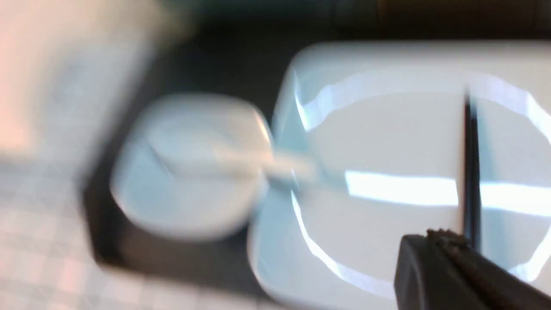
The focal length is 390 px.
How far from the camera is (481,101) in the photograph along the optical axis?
313 millimetres

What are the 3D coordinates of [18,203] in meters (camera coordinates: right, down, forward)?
(-0.241, 0.037, 0.357)

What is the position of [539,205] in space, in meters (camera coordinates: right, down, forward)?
(0.182, 0.031, 0.278)

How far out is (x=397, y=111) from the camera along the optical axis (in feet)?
1.06

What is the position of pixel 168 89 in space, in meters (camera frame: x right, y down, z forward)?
(-0.110, -0.070, 0.375)

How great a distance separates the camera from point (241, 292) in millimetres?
295

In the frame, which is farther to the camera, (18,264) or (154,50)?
(154,50)

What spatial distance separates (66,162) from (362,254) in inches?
10.90

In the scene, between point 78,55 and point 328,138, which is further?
point 78,55

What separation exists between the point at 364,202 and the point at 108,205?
21.9cm

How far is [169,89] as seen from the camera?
0.38m

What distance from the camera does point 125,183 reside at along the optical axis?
326 mm

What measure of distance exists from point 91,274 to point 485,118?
1.119 ft

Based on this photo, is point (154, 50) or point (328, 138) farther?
point (154, 50)

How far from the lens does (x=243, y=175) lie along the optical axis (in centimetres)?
32.0

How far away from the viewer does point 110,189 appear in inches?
13.59

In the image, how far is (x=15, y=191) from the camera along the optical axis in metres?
0.36

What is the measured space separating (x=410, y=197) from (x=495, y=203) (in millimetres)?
59

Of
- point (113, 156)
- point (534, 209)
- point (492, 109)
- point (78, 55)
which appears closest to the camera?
point (534, 209)

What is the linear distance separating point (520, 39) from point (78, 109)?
404mm

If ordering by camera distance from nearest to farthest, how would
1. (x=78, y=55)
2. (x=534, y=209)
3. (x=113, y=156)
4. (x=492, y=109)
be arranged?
(x=534, y=209), (x=492, y=109), (x=113, y=156), (x=78, y=55)

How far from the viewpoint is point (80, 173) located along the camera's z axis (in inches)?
13.99

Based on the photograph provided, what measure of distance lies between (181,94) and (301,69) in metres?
0.12
